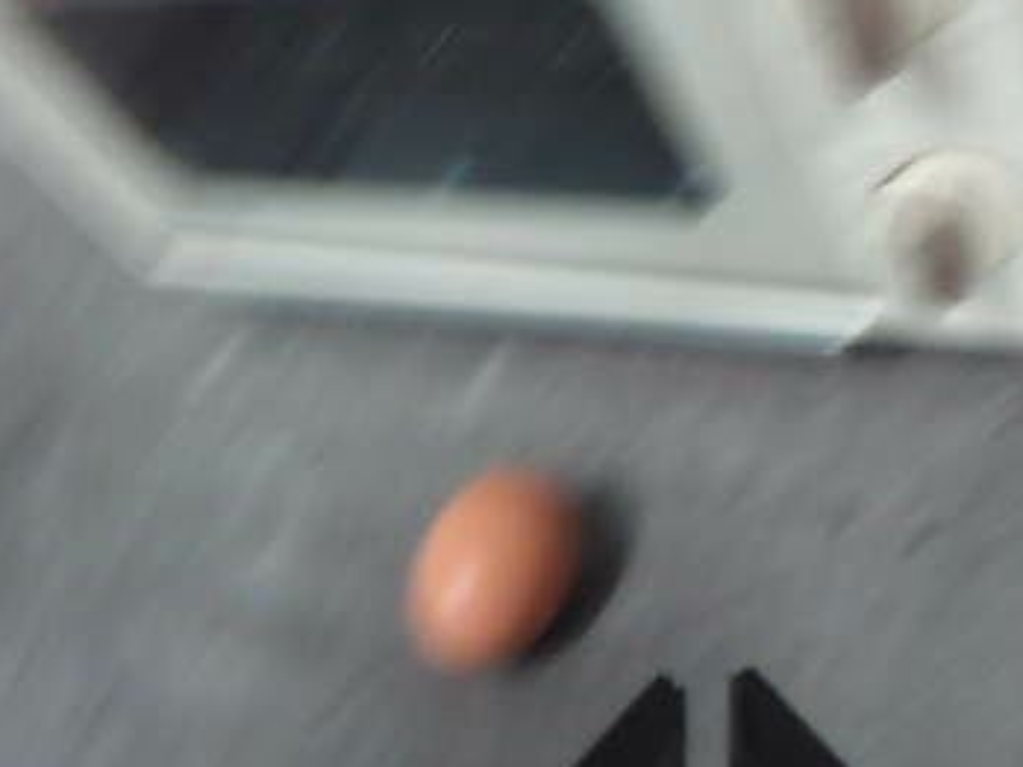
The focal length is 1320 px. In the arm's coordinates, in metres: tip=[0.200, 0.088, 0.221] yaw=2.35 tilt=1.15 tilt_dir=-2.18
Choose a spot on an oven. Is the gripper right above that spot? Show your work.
Oven: pixel (615, 16)
Spot straight below the gripper: below the picture
Offset right in the picture ~ -0.042 m
Offset up in the picture ~ 0.218 m
Picture right, in the arm's axes = (cos(yaw), sin(yaw)) = (cos(2.35), sin(2.35)) = (-0.703, 0.711)
Picture up, in the arm's axes = (-sin(yaw), cos(yaw)) = (-0.711, -0.703)
Move = offset right * picture right + offset up * picture up = -0.042 * (-0.703, 0.711) + 0.218 * (-0.711, -0.703) = (-0.125, -0.183) m
Target = tip + move = (0.200, 0.088) + (-0.125, -0.183) = (0.075, -0.095) m
Distance to move = sqrt((-0.125)**2 + (-0.183)**2) = 0.222 m
Lined up (within 0.02 m)? 0.222 >= 0.02, so no
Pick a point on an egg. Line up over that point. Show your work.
Egg: pixel (498, 568)
Spot straight below the gripper: below the picture
Offset right in the picture ~ -0.118 m
Offset up in the picture ~ 0.148 m
Picture right, in the arm's axes = (cos(yaw), sin(yaw)) = (cos(2.35), sin(2.35)) = (-0.703, 0.711)
Picture up, in the arm's axes = (-sin(yaw), cos(yaw)) = (-0.711, -0.703)
Move = offset right * picture right + offset up * picture up = -0.118 * (-0.703, 0.711) + 0.148 * (-0.711, -0.703) = (-0.022, -0.188) m
Target = tip + move = (0.200, 0.088) + (-0.022, -0.188) = (0.178, -0.100) m
Distance to move = sqrt((-0.022)**2 + (-0.188)**2) = 0.189 m
Lined up to begin with (within 0.02 m)? 0.189 >= 0.02, so no
